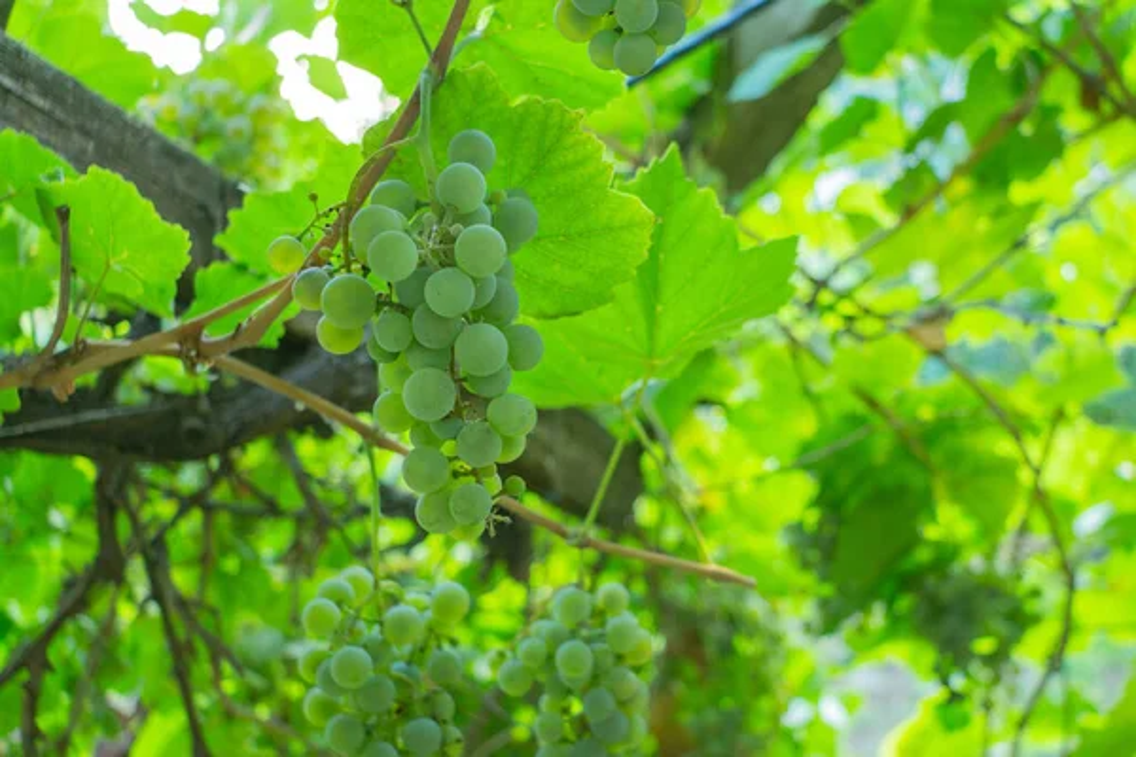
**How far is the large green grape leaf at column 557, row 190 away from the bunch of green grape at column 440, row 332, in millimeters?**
87 mm

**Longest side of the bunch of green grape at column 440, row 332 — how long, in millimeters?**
117 mm

